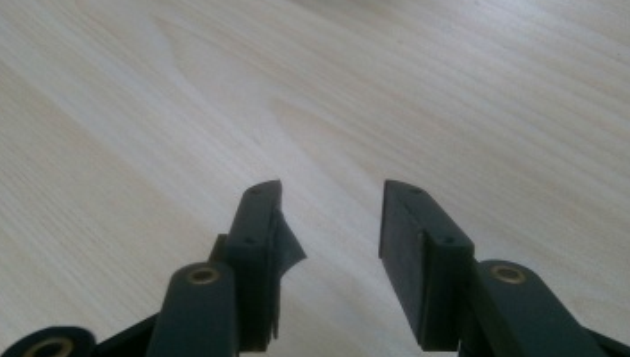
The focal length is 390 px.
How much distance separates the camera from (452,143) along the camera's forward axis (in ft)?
0.569

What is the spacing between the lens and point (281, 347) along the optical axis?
5.56 inches

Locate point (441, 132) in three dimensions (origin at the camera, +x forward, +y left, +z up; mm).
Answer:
(176, -56, 20)

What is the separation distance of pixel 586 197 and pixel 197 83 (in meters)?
0.180

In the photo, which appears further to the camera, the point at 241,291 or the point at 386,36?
the point at 386,36

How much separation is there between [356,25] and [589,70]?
0.112 m

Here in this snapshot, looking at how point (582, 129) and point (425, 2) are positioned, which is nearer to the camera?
point (582, 129)

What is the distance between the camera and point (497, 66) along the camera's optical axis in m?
0.189

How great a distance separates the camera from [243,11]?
0.208 metres

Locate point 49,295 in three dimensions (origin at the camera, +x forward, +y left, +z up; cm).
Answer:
(15.0, 10.8, -4.7)

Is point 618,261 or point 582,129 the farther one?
point 582,129

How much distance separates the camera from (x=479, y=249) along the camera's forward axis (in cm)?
15.5

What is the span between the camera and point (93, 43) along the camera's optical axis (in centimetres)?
20.2

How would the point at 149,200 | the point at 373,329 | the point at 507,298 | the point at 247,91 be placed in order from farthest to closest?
the point at 247,91
the point at 149,200
the point at 373,329
the point at 507,298

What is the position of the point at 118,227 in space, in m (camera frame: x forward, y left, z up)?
(0.161, 0.084, -0.021)

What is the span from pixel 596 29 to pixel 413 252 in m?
0.184

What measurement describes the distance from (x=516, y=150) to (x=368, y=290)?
0.089m

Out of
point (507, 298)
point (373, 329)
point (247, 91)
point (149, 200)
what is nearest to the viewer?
point (507, 298)

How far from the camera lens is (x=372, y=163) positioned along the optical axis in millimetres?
171

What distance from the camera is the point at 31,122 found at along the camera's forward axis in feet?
0.601

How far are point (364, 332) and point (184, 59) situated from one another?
15.5 centimetres

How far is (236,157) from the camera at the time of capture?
0.173 metres

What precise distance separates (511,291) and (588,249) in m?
0.113
